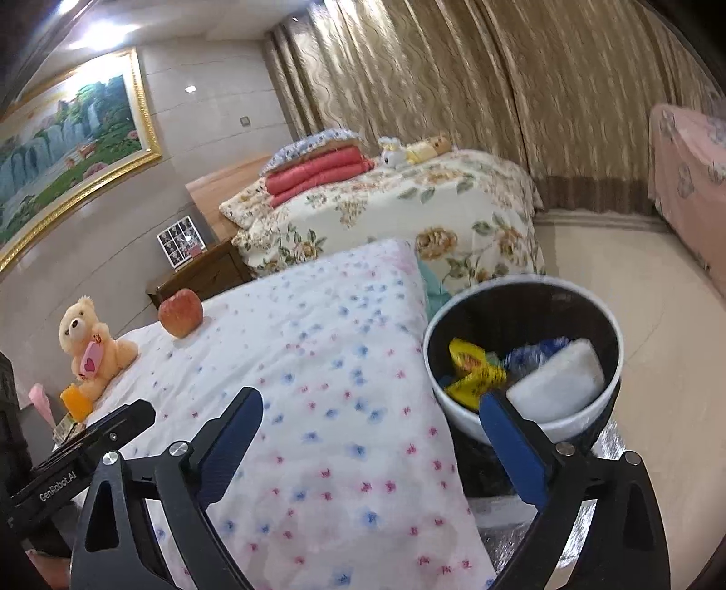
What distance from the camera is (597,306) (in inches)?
8.50

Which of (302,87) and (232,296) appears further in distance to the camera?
(302,87)

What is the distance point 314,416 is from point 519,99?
6.499ft

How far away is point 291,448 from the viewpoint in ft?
0.616

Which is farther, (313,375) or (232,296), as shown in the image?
(232,296)

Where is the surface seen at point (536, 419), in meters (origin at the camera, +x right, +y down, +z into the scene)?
(0.125, 0.080, 0.171)

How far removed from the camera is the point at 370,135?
1844mm

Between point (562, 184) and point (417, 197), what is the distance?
4.403 ft

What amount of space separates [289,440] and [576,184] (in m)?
2.093

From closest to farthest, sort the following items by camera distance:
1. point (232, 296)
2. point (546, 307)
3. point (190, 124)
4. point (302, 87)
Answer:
point (546, 307), point (232, 296), point (190, 124), point (302, 87)

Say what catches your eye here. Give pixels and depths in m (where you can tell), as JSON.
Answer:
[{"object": "yellow wrapper", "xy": [477, 375], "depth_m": 0.238}, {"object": "teddy bear", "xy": [93, 345]}, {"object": "crumpled blue-and-white packet", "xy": [540, 354], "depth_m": 0.215}]

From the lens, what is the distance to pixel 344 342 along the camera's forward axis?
0.273m

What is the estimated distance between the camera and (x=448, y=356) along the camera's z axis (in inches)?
10.96

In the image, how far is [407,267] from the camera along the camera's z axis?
388 millimetres

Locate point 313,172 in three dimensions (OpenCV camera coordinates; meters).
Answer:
(-0.294, -0.739, 1.336)

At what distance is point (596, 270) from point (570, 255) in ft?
0.580

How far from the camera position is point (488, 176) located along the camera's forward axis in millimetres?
837

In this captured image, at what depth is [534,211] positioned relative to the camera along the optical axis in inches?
58.74
